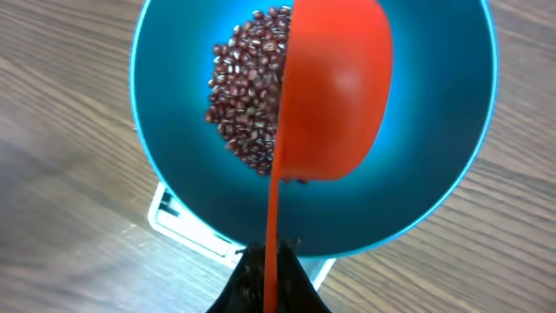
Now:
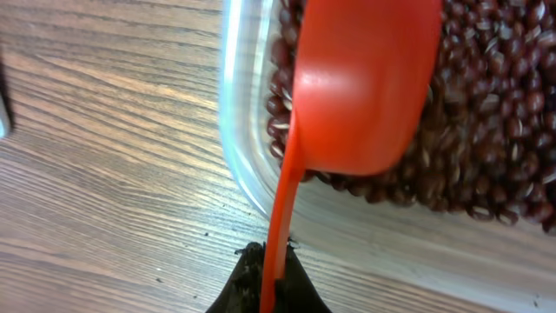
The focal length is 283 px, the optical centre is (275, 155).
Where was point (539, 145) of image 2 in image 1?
out of view
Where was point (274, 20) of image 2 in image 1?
out of view
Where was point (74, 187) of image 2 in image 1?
out of view
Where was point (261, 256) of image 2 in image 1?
on the gripper
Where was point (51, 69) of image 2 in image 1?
[375, 262]
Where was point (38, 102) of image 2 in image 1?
[346, 278]
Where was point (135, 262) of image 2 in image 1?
out of view
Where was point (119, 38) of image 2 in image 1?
[444, 263]
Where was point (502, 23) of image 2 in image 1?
out of view
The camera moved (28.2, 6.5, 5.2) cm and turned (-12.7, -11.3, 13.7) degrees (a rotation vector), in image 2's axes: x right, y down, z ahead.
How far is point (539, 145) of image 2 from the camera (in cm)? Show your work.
Same point in image 1: out of view, so can't triangulate
Depth by eye ≈ 12.2 cm
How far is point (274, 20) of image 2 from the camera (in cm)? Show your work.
Same point in image 1: out of view, so can't triangulate
Depth by eye ≈ 13.2 cm
